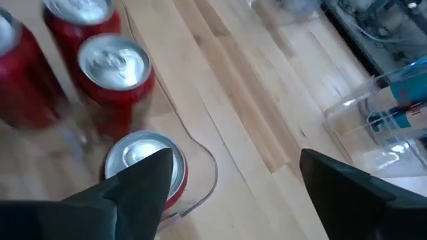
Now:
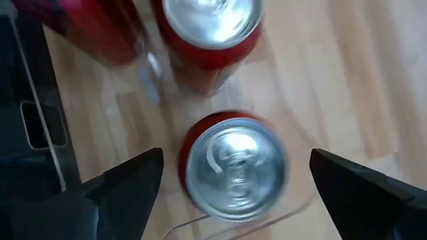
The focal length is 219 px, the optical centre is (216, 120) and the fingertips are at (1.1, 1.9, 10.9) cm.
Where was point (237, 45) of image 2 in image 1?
[140, 85]
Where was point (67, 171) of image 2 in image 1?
out of view
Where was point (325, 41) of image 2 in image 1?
[218, 94]
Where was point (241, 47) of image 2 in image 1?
[143, 87]
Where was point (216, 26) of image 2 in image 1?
[122, 77]
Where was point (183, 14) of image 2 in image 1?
[97, 70]
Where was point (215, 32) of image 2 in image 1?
[122, 81]
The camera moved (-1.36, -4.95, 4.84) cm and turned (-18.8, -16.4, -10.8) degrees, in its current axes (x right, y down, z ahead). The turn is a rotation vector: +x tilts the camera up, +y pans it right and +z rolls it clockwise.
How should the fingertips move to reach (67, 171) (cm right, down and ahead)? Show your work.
In image 1: out of view, so can't triangulate
Depth ~ 21.3 cm
Right of the camera ~ -14.8 cm
Down from the camera ~ 5.0 cm
From the fingertips = (right, down, depth) - fingertips = (-14.8, 5.0, 21.3) - (1.1, 1.9, 10.9) = (-15.9, 3.1, 10.4) cm
Would closing now pinch that exact spot? no
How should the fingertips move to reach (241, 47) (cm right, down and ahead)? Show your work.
In image 1: (143, 87)
Lens distortion: small
Without the rotation = (143, 87) rotated by (18.8, 16.4, 10.8) degrees = (219, 2)
Disparity in y = 2 - 47 = -45 px
Pixels from centre = 2 - 120 = -118 px
Depth = (focal length * move down - pixels from centre * move ahead) / disparity = (219 * (-4.95) - (-118) * 4.84) / (-45) = (-1084.05 - (-571.12)) / (-45) = -512.93 / (-45) = 11.4 cm
Right of the camera = (x - centre x) * depth / focal length = (241 - 216) * 11.4 / 219 = 1.3 cm
Down from the camera = (y - centre y) * depth / focal length = (47 - 120) * 11.4 / 219 = -3.8 cm
From the fingertips = (right, down, depth) - fingertips = (1.3, -3.8, 11.4) - (1.1, 1.9, 10.9) = (0.2, -5.7, 0.5) cm
Would closing now pinch that exact spot? no
